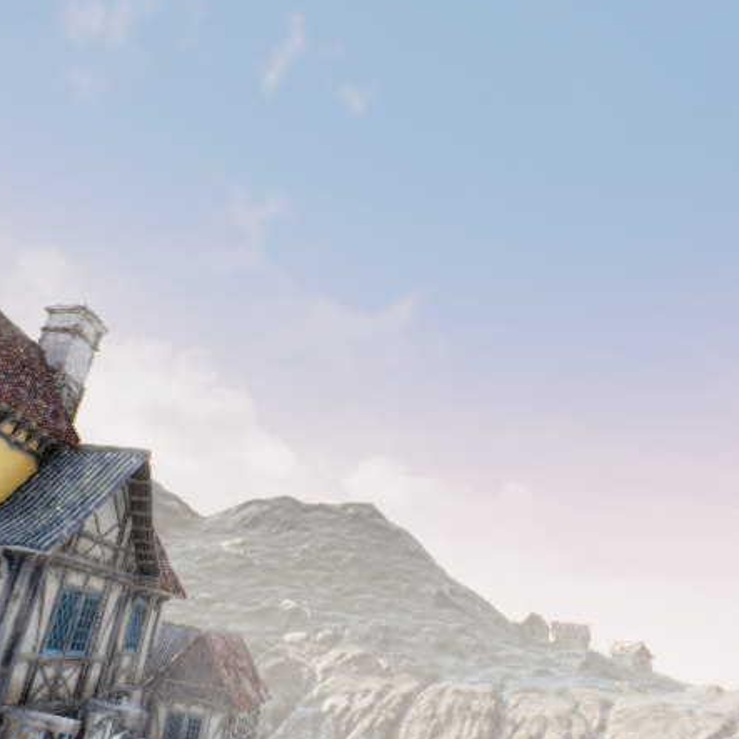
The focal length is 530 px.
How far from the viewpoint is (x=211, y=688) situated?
22.3 meters

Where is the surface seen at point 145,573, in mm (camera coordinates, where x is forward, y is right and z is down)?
(13779, -6272, 5721)

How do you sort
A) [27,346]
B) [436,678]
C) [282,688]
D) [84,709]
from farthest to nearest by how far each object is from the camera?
[436,678] > [282,688] > [27,346] > [84,709]

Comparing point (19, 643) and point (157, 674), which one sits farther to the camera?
point (157, 674)

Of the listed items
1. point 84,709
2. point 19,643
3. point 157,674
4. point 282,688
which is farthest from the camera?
point 282,688

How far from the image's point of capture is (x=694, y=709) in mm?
58665

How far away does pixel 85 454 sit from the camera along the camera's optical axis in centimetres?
1302

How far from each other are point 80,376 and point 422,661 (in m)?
68.7

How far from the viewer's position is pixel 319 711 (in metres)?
51.9

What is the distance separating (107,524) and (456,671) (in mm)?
68383

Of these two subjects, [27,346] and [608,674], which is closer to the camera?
[27,346]

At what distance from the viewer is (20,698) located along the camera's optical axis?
942cm

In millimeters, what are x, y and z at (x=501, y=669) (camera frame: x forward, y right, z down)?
(73283, 17719, 41903)

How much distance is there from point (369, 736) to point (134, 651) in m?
42.7

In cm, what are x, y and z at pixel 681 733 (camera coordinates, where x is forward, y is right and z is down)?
(5115, 2869, 3431)

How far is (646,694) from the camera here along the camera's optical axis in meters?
67.5

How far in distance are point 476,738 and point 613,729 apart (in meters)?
13.9

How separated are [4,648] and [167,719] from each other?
16592 mm

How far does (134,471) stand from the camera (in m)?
12.4

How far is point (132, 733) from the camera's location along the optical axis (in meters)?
21.0

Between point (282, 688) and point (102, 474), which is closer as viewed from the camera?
point (102, 474)

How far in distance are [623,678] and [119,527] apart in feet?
295

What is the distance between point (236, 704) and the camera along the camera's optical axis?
22046 mm
